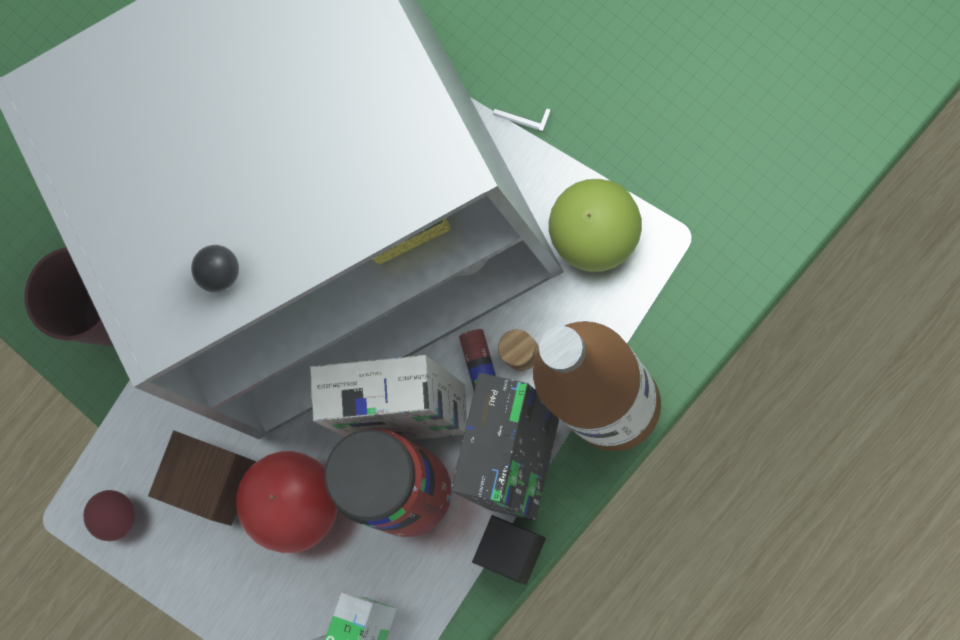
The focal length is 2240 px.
(1) What is the true 3D distance from the cylinder located at column 518, row 349 to the jar located at column 387, row 483? Roughly is fine. Use a full sentence.
Solution: The jar located at column 387, row 483 lies at a distance from the cylinder located at column 518, row 349 of about 0.2 meters.
(2) How far off is the ball located at column 215, row 268 from whoever took this picture? Roughly is fine. Use a full sentence.
Solution: The distance from the camera to the ball located at column 215, row 268 is 1.5 meters.
(3) Can you estimate how far the box located at column 505, row 448 is from the ball located at column 215, row 268? Roughly is fine. Use a full sentence.
Solution: In the real scene, the ball located at column 215, row 268 and the box located at column 505, row 448 are separated by 0.3 meters, point to point.
(4) What's the straight distance from the spot at pixel column 559, row 503 over to the spot at pixel column 430, row 509? Roughly is fine. Use a full sentence.
Solution: The real-world distance between the spot at pixel column 559, row 503 and the spot at pixel column 430, row 509 is approximately 0.1 meters.
(5) Between the spot at pixel column 522, row 367 and the spot at pixel column 31, row 210, how far is it? Roughly is fine. Use a full sentence.
Solution: Taking depth into account, the spot at pixel column 31, row 210 and the spot at pixel column 522, row 367 are 0.5 meters apart.
